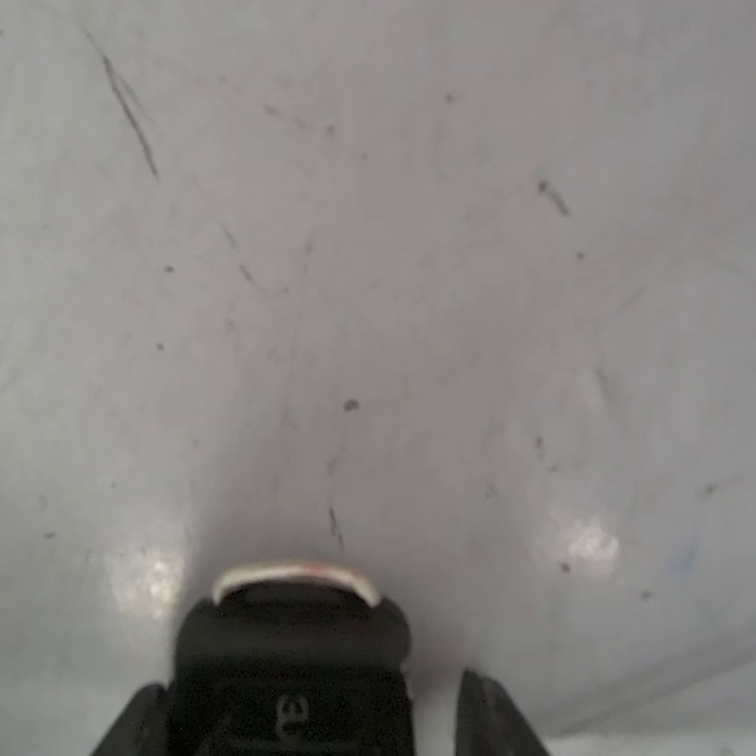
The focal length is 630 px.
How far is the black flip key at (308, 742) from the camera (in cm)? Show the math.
True size ≈ 3.1 cm
Edges: (172, 742), (412, 742)
Apparent size = 412 - 172 = 240 px
Distance = focal length × true size / apparent size = 630 × 3.1 / 240 = 8.1 cm
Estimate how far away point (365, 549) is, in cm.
8.6
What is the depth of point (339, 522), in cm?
8.6
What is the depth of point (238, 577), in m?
0.085
